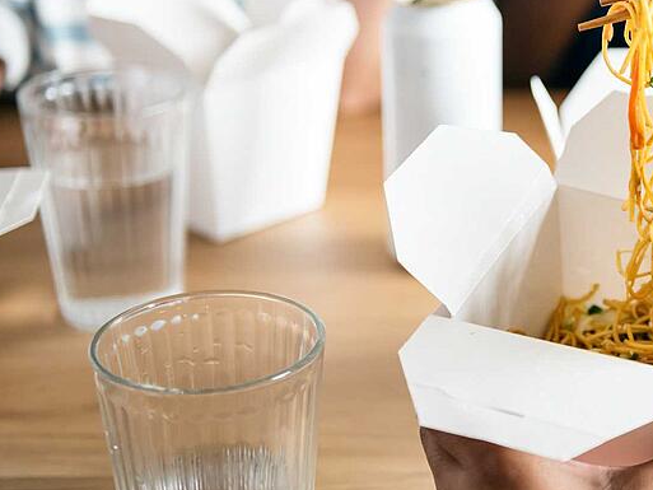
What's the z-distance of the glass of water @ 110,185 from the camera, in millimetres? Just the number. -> 788
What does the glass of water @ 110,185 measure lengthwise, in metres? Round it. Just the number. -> 0.11
